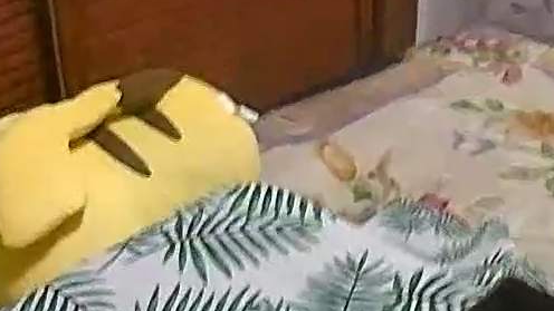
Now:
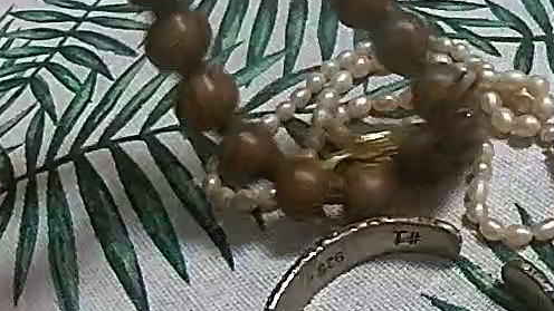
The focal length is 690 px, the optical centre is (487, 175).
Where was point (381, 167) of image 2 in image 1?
out of view
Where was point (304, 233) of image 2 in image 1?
out of view
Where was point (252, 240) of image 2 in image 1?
out of view
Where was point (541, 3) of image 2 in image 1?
out of view
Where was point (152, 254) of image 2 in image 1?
out of view
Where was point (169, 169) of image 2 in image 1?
out of view
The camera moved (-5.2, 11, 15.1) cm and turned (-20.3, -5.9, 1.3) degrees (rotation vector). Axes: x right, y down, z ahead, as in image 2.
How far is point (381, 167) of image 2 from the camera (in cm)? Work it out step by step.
Same point in image 1: out of view, so can't triangulate
Depth ≈ 14.8 cm
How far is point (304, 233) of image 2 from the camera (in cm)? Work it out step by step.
Same point in image 1: out of view, so can't triangulate
Depth ≈ 14.9 cm
